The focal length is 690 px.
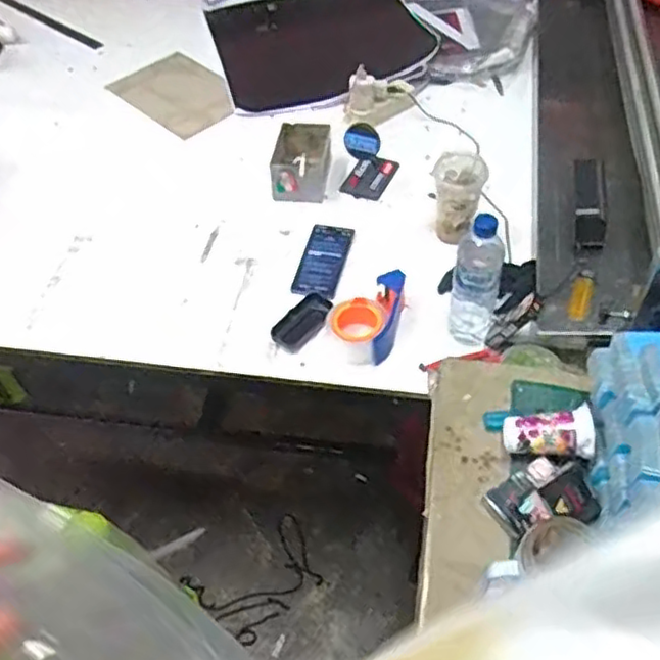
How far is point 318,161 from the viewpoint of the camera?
1.299 metres

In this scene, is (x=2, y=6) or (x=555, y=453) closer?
(x=555, y=453)

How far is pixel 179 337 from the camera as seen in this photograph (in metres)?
1.112

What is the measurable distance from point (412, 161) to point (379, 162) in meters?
0.067

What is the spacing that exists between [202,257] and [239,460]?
683 millimetres

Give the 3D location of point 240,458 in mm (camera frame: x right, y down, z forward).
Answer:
(-223, 319, 1718)

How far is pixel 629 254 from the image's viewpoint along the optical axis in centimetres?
105.0

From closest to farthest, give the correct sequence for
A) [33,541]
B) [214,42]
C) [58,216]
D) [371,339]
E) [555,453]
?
[33,541] < [555,453] < [371,339] < [58,216] < [214,42]

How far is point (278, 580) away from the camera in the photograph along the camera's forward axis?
1524mm

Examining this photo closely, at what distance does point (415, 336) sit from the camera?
106.7 cm

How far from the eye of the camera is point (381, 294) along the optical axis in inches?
43.15

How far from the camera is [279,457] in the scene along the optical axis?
1704 millimetres

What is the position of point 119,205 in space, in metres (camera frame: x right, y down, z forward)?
(-0.400, -0.236, 1.309)

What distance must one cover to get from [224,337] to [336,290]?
199mm

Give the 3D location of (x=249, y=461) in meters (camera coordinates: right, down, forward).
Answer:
(-0.199, 0.325, 1.710)

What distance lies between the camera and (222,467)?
171.7 centimetres

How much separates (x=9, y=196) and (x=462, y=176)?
866 mm

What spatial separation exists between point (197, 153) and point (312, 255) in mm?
423

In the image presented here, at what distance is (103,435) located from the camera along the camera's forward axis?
1.744 meters

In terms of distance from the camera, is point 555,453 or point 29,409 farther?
point 29,409

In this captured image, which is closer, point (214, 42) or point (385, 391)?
point (385, 391)

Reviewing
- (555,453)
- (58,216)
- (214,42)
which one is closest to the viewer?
(555,453)

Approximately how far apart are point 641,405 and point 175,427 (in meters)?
1.280
